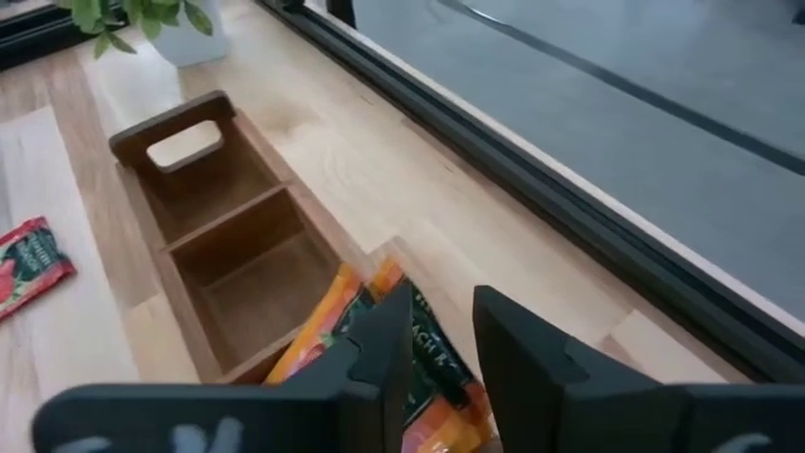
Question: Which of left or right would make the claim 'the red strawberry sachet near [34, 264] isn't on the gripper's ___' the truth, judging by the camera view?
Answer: right

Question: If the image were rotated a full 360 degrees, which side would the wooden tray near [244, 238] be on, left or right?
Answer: left

